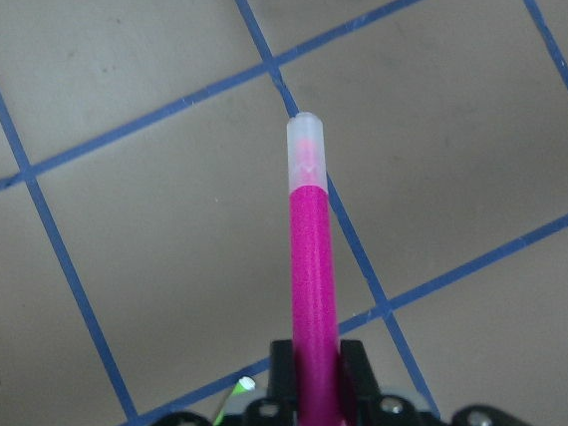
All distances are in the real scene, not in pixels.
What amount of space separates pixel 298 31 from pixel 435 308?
278 mm

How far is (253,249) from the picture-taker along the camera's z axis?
0.413 meters

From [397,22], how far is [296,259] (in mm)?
333

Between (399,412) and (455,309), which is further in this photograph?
(455,309)

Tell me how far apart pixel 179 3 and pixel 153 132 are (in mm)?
121

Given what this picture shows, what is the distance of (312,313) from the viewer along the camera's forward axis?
152 mm

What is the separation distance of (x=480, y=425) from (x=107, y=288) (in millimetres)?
368

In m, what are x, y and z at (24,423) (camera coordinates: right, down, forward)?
(-0.228, 0.185, 0.408)

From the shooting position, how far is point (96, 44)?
42.0 cm

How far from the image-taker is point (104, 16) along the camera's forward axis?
421 millimetres

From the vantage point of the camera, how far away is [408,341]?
0.411m

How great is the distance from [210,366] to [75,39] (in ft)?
1.050

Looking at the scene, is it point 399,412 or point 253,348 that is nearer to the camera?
point 399,412

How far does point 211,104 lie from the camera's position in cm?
41.8

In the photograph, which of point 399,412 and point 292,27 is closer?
point 399,412

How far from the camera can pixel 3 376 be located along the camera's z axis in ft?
1.343

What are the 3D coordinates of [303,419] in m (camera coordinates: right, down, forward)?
(0.005, 0.049, 0.111)

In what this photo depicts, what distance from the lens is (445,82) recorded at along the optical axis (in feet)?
1.373

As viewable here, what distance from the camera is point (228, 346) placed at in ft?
1.346

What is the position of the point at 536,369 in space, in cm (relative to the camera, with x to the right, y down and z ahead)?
(22.2, 13.7, 40.9)

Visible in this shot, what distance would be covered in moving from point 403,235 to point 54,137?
0.326 m
